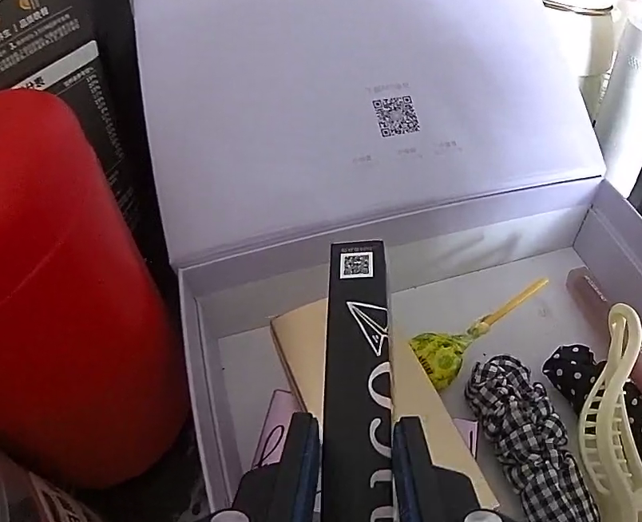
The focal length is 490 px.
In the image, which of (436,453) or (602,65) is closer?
(436,453)

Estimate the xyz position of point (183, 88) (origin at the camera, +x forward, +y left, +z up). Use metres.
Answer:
(0.212, 0.064, 0.080)

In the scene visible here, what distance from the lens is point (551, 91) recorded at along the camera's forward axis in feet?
0.752

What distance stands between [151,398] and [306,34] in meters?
0.178

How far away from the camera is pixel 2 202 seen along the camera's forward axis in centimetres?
10.9

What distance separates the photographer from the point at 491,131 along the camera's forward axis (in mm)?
222

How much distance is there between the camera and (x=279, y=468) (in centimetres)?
9.4

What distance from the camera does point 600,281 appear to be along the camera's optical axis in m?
0.247

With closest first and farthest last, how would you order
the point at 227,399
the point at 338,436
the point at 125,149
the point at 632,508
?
the point at 338,436, the point at 632,508, the point at 227,399, the point at 125,149

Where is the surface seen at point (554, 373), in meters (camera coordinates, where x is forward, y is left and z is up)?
(0.200, -0.105, -0.050)

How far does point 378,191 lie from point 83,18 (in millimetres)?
159

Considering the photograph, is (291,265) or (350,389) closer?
(350,389)

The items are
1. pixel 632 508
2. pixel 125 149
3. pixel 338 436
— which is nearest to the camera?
pixel 338 436

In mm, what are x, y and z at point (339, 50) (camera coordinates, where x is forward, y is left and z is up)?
(221, -8, 101)

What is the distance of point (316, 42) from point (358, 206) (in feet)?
0.276

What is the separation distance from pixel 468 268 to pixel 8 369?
219 mm

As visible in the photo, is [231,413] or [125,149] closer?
[231,413]

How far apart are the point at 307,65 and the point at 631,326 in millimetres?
190

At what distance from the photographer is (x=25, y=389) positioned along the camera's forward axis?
127mm

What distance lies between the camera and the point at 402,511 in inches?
3.45

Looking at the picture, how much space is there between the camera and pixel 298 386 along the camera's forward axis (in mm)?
165

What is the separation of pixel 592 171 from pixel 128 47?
24.6 centimetres

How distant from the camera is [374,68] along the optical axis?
221 millimetres
